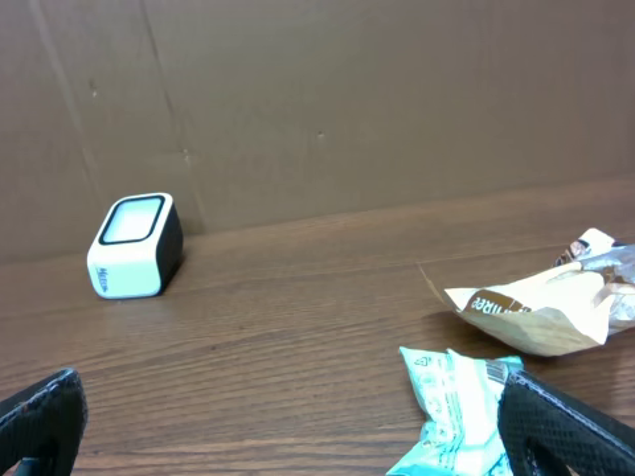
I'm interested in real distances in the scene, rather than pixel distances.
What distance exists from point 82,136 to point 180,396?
422mm

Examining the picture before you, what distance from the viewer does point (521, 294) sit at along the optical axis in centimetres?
31.4

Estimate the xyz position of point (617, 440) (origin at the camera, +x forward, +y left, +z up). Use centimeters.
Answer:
(6.6, -4.4, -3.0)

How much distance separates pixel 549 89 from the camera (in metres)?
0.572

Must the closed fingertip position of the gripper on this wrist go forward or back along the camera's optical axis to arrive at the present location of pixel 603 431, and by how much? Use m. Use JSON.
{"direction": "back", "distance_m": 0.026}

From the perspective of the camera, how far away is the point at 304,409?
0.318 meters

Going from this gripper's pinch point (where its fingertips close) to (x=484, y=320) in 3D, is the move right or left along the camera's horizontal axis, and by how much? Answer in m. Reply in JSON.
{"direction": "right", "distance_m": 0.126}

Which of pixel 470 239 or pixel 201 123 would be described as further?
pixel 201 123

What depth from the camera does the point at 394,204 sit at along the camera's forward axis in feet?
2.090

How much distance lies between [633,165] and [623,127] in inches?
2.42

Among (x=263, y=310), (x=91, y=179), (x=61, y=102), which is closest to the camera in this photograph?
(x=263, y=310)

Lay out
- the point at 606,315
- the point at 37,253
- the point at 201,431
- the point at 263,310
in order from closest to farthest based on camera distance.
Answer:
the point at 606,315 → the point at 201,431 → the point at 263,310 → the point at 37,253

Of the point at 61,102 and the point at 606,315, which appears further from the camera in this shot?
the point at 61,102

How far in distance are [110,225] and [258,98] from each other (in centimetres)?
25.2

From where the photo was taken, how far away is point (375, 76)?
55.6 cm

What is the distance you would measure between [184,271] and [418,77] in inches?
15.44

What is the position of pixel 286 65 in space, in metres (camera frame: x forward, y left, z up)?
(0.548, 0.041, 0.222)

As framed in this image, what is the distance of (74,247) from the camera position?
657 mm

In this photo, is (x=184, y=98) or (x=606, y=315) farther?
(x=184, y=98)

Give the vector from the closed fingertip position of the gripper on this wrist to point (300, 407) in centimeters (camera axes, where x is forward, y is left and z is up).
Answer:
(22.5, 0.6, -9.2)

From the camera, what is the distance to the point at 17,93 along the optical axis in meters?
0.555

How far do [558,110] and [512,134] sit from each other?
0.063 meters

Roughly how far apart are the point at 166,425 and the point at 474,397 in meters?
0.223

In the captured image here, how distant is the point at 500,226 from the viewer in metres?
0.535

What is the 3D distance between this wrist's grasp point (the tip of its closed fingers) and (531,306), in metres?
0.250

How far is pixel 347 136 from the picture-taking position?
0.591 metres

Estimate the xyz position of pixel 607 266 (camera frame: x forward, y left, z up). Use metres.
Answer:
(0.312, -0.203, -0.020)
